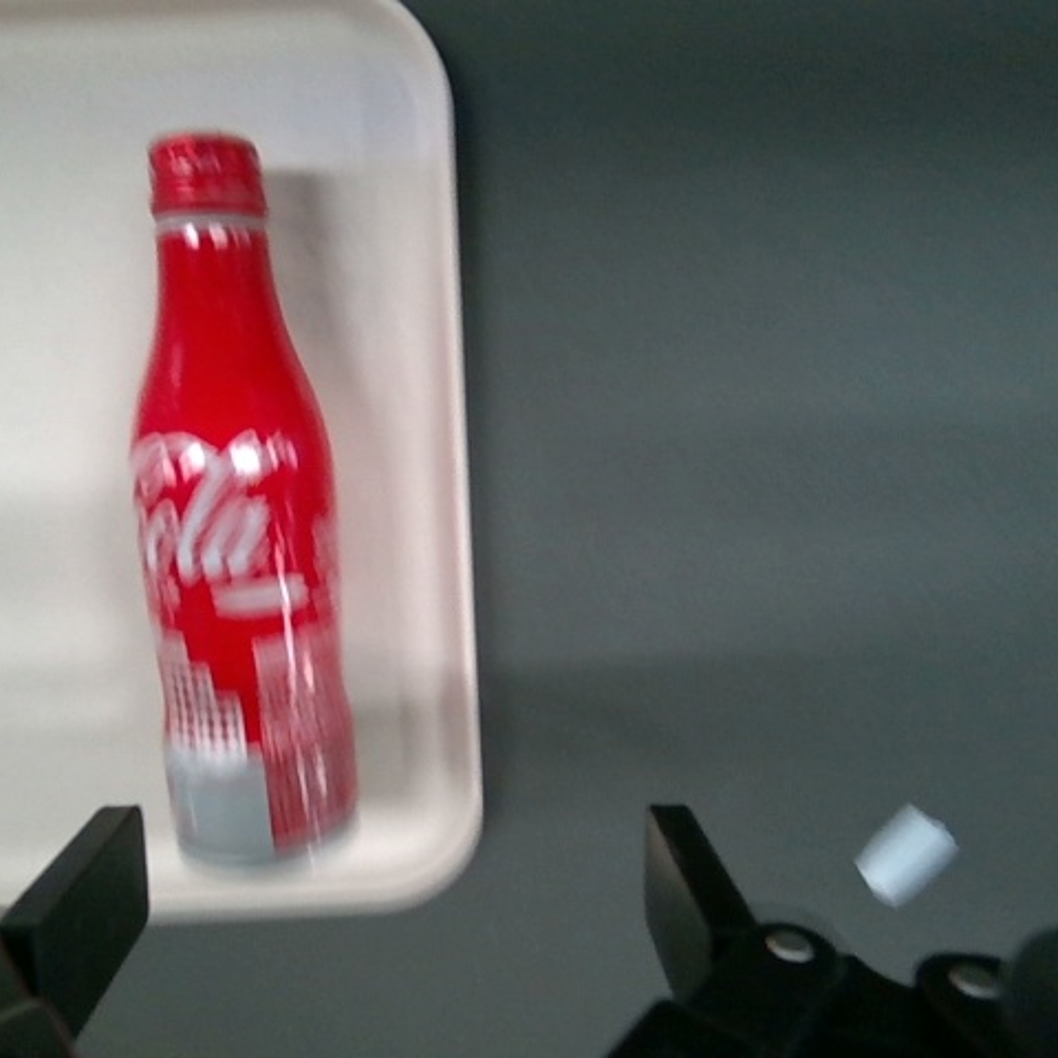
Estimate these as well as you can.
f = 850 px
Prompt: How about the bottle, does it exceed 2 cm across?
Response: yes

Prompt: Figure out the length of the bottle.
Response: roughly 18.4 cm

